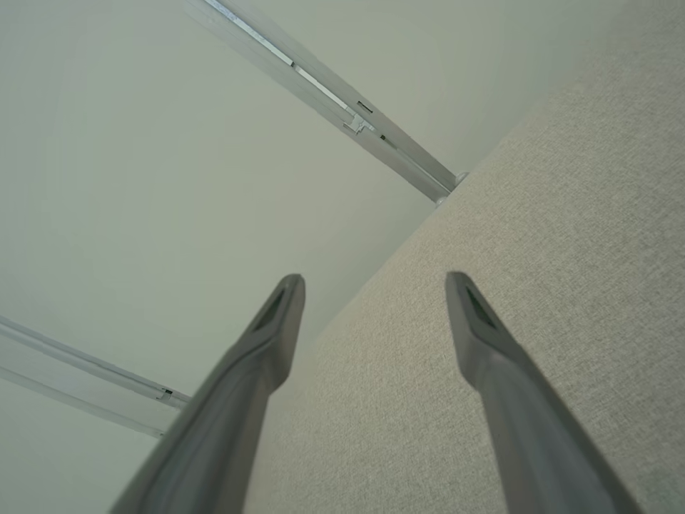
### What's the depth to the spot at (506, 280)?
261 millimetres

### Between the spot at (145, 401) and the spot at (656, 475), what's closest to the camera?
the spot at (656, 475)

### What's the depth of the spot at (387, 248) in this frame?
835 millimetres

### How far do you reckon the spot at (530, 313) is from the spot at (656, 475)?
106 millimetres

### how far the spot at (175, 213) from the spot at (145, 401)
634 millimetres

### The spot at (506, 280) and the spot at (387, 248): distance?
575 millimetres

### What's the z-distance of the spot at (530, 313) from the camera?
226 millimetres

